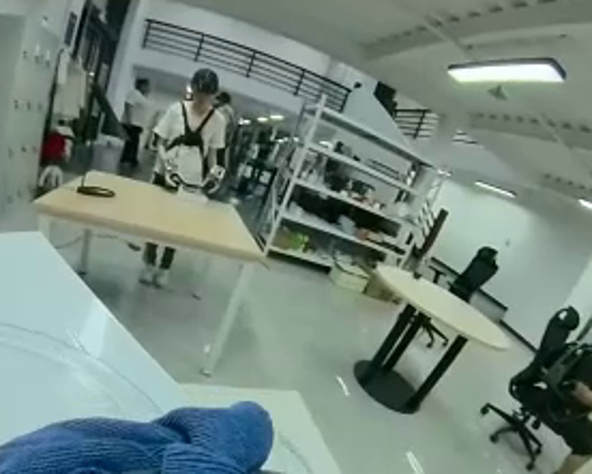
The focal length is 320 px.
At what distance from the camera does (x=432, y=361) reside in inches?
116.24

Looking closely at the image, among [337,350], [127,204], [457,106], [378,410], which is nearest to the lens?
[127,204]

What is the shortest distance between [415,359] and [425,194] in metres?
2.416

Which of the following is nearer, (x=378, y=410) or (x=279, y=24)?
(x=378, y=410)

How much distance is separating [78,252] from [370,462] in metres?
2.528

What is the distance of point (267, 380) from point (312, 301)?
145.4 centimetres

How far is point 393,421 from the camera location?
1842 mm

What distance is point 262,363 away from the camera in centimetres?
188.8

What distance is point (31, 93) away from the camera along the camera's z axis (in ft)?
7.644

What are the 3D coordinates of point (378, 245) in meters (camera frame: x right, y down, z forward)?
(1.087, 0.096, 4.351)

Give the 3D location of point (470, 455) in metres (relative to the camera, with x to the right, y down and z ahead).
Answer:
(1.259, 1.369, 1.800)

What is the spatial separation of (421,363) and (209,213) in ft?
7.683

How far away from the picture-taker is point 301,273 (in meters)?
3.816

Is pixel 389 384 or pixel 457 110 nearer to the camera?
pixel 389 384

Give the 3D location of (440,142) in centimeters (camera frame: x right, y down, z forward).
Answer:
(202.0, -134.1, 456.8)

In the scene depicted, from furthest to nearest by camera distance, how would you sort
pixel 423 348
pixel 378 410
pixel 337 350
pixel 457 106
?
1. pixel 457 106
2. pixel 423 348
3. pixel 337 350
4. pixel 378 410

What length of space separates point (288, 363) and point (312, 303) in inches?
45.11

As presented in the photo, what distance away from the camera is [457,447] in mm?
1840

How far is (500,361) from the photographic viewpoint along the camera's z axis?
12.503 feet

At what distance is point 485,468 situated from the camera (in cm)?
172.8

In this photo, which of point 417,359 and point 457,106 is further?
point 457,106

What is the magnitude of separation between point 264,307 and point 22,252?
2.450 meters

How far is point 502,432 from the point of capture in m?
2.194
